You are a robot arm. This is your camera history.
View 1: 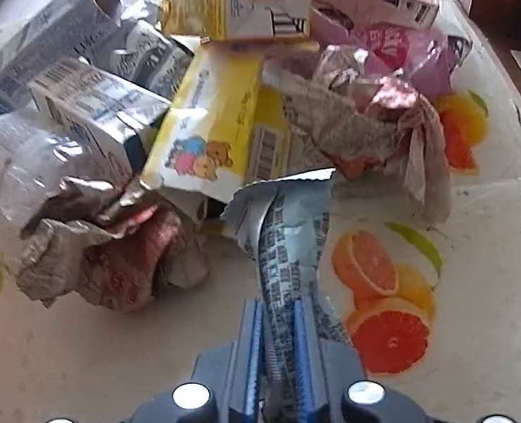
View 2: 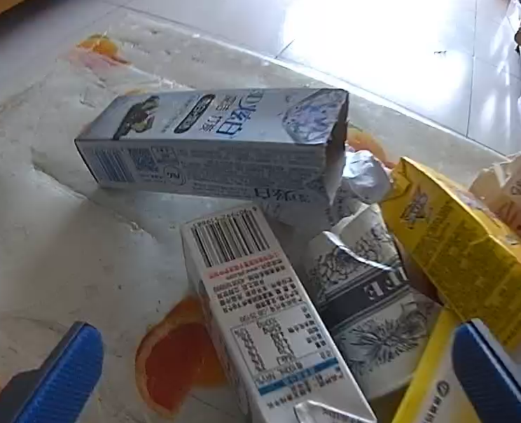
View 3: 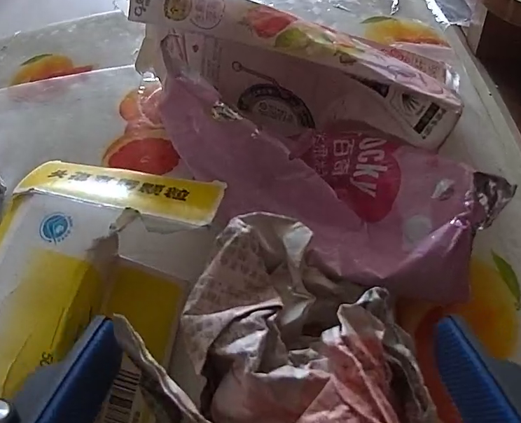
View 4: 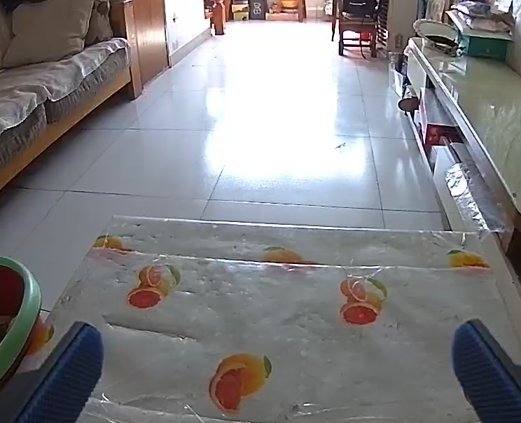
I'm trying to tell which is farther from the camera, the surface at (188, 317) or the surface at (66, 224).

the surface at (66, 224)

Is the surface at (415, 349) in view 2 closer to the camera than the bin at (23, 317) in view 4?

yes

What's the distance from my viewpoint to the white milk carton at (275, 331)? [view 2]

0.155 m

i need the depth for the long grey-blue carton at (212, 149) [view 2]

0.190 m

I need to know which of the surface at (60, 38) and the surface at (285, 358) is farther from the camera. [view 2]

the surface at (60, 38)

